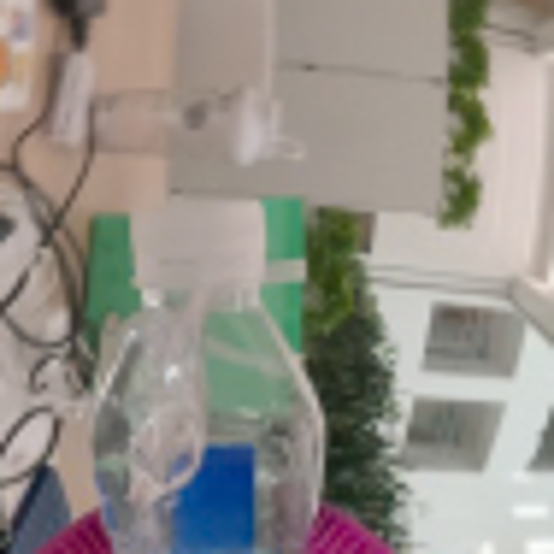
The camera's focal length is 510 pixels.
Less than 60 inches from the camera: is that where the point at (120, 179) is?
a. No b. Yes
b
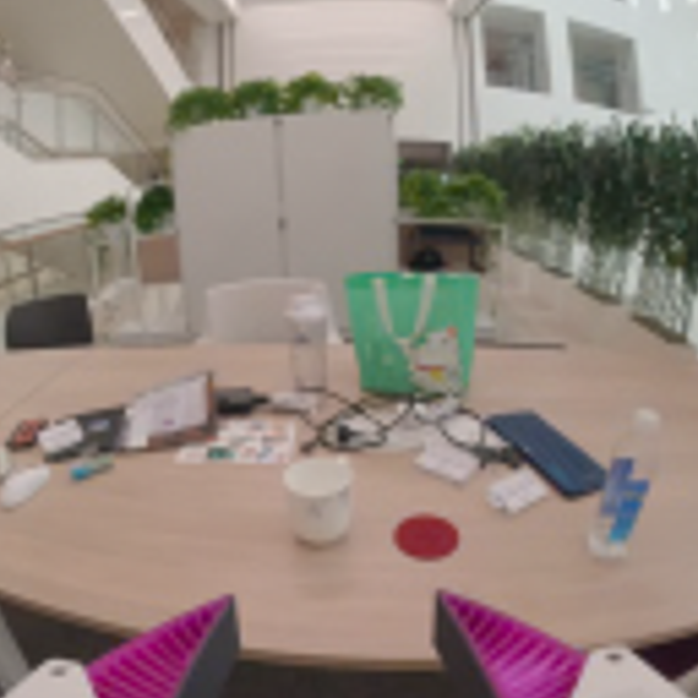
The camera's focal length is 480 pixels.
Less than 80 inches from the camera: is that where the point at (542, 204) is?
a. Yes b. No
b
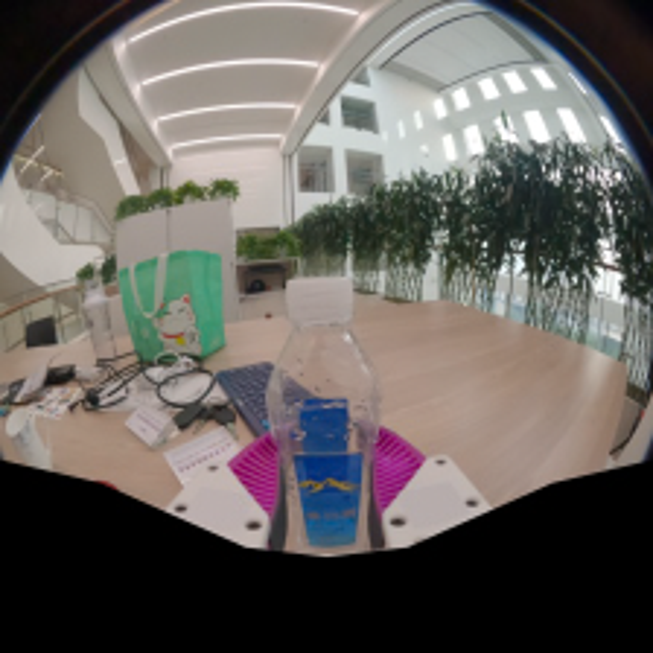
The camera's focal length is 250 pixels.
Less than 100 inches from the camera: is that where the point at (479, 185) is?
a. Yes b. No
a
